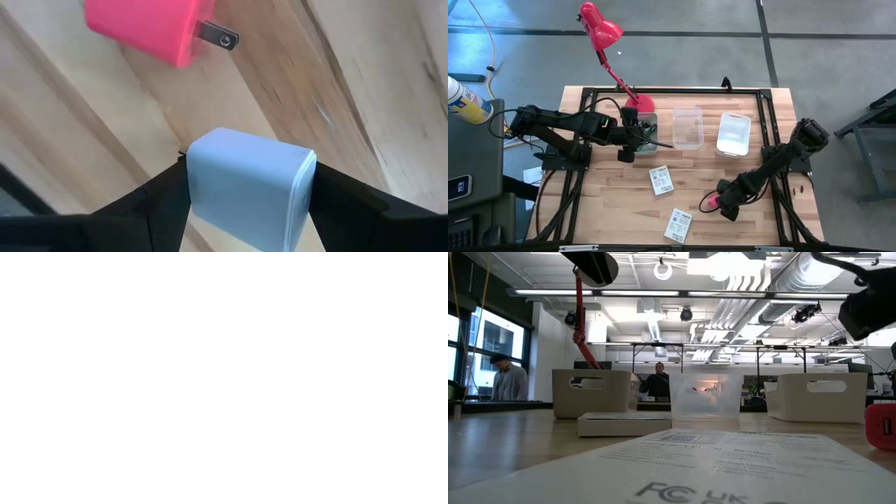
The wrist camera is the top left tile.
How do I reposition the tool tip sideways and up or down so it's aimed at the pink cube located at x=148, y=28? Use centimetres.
Left 3.9 centimetres; up 6.0 centimetres.

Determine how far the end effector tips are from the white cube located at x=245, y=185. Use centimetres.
Around 2.8 centimetres.

